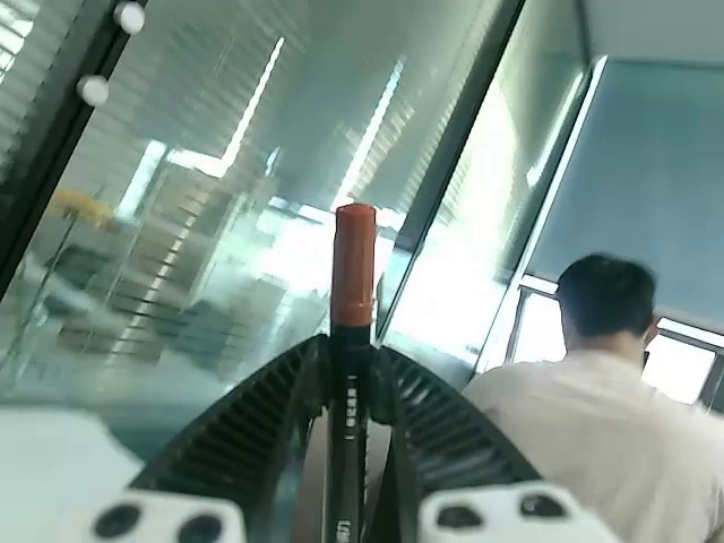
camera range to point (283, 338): 110cm.
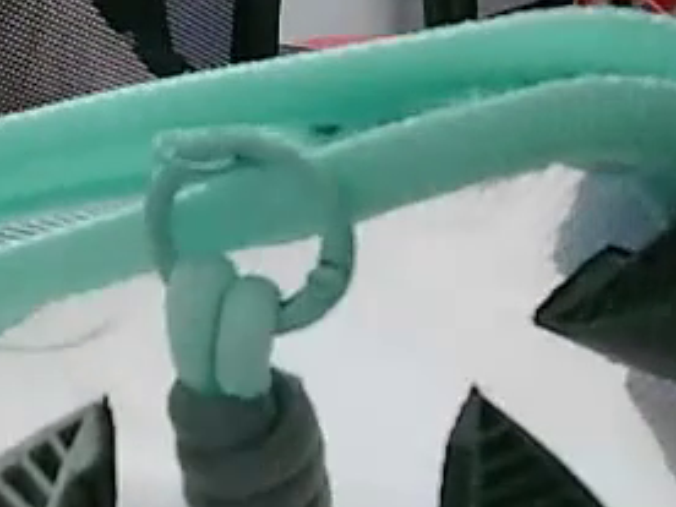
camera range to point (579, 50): 12cm.
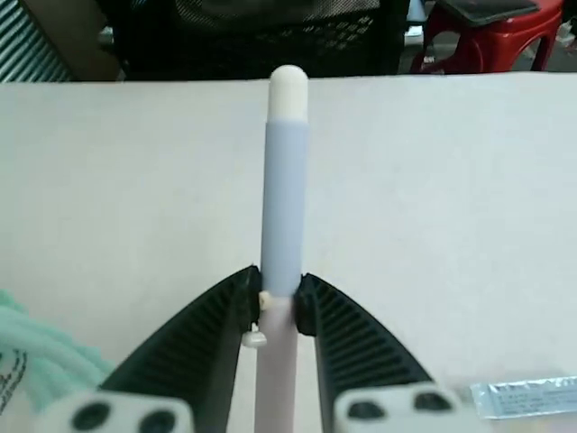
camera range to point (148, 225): 28cm.
